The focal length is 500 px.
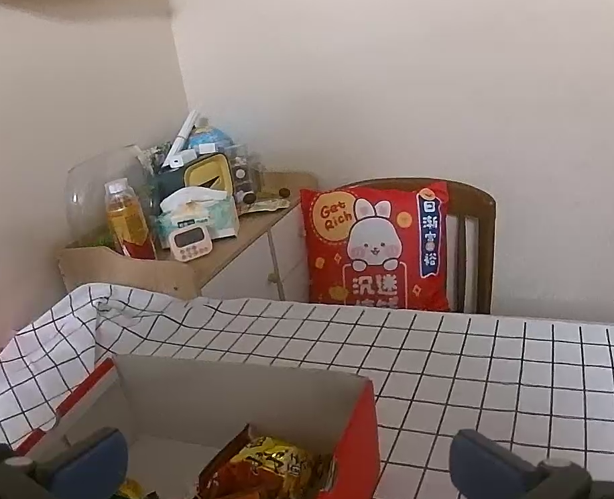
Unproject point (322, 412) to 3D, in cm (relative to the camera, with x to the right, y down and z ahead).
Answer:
(1.3, 14.0, 41.5)

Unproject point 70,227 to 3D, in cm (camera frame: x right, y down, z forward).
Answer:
(-45.0, -5.2, 88.3)

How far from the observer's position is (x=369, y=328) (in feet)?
2.164

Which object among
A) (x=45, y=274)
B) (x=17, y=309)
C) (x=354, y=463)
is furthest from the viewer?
(x=45, y=274)

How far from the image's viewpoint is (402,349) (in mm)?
603

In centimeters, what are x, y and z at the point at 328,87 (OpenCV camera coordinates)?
(5.4, -41.2, 122.4)

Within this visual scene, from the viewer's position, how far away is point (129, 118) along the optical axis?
1.138 metres

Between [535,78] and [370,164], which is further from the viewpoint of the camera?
[370,164]

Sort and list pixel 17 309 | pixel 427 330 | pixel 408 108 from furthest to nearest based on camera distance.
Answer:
1. pixel 408 108
2. pixel 17 309
3. pixel 427 330

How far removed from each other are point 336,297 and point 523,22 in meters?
0.804

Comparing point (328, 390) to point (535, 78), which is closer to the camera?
point (328, 390)

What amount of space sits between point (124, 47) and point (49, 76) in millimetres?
257

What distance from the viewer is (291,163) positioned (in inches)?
52.75

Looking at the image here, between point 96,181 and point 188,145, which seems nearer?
point 96,181

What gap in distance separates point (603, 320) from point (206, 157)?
1102 millimetres

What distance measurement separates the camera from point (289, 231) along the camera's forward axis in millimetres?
1170

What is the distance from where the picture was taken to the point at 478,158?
115.4 cm

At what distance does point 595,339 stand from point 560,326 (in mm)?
54

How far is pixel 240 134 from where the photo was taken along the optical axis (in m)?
1.357

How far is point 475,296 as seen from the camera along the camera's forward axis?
3.940ft

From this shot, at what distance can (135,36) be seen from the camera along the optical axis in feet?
3.774

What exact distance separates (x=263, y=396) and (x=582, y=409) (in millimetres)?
328

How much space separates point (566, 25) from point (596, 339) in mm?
781
